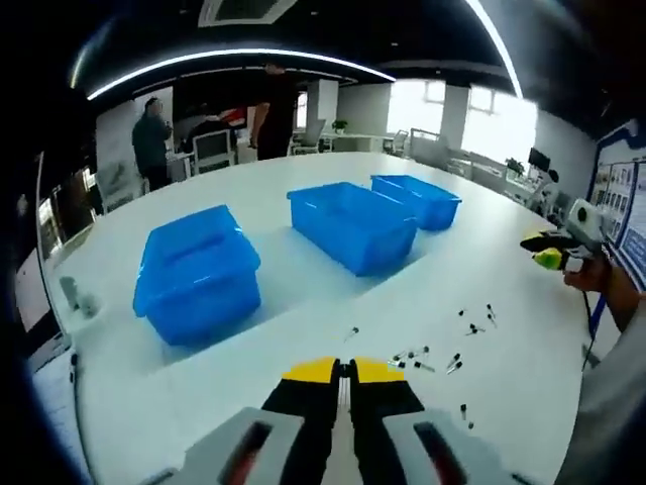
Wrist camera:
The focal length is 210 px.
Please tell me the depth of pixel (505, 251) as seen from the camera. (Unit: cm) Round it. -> 32 cm
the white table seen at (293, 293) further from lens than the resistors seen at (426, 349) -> Yes
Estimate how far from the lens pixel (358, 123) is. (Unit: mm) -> 4733 mm
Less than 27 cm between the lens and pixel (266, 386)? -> Yes
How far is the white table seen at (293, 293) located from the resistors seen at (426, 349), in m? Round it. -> 0.14 m
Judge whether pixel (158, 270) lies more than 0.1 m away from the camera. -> Yes
